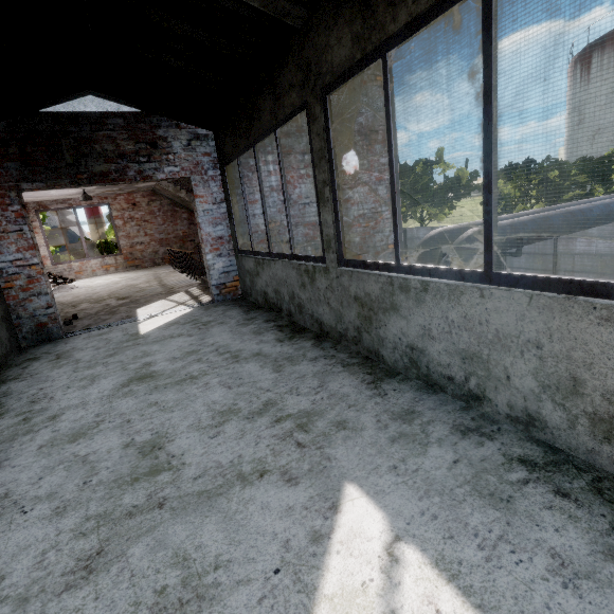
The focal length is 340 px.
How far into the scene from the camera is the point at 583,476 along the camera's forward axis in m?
1.64

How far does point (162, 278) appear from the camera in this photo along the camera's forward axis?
1030 centimetres

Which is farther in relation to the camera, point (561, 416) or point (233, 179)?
point (233, 179)

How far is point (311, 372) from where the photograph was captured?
2.99m

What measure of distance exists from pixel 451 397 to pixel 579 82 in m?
101

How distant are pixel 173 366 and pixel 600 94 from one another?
312 feet

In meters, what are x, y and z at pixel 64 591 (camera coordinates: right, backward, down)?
(-0.99, -1.37, 1.15)

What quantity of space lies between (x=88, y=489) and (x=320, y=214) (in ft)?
9.05

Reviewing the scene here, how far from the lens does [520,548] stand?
4.44 ft

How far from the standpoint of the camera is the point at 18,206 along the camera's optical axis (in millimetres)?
4573

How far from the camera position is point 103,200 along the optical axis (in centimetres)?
1352

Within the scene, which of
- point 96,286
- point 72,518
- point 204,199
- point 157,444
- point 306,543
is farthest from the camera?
point 96,286

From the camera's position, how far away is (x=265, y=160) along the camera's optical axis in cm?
613

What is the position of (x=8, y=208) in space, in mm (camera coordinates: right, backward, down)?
(-4150, -4524, -1382)

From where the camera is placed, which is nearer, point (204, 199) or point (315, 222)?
point (204, 199)

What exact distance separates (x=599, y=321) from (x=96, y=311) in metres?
7.58

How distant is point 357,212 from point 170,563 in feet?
22.4

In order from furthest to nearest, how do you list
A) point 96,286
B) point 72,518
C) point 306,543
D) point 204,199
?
point 96,286, point 204,199, point 72,518, point 306,543

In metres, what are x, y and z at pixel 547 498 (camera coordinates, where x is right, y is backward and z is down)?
(1.05, -1.55, 0.83)

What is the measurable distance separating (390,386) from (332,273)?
1249mm

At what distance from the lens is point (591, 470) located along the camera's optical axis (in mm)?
1666

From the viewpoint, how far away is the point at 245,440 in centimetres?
218

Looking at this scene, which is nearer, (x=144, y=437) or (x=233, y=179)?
(x=144, y=437)
